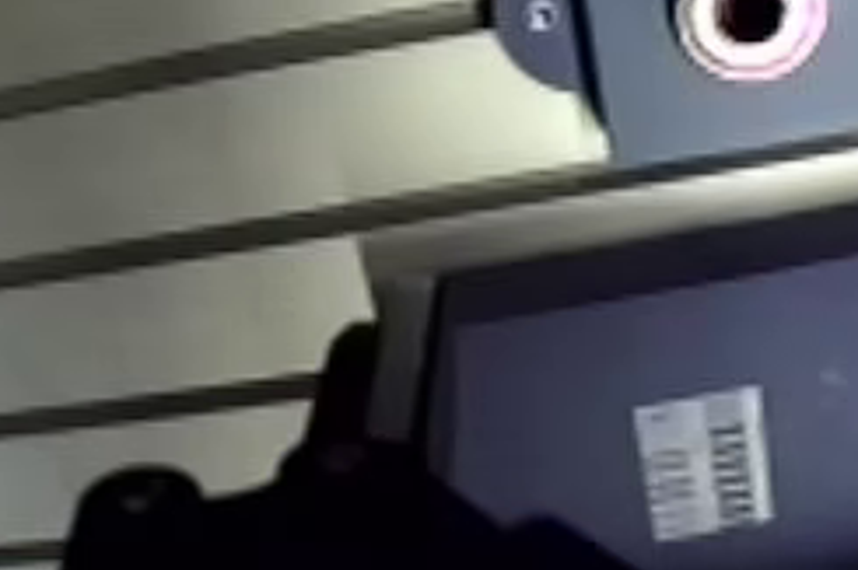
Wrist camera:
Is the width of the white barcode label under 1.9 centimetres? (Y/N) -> N
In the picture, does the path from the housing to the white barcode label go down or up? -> Down
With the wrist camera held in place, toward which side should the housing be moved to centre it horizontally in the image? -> Left
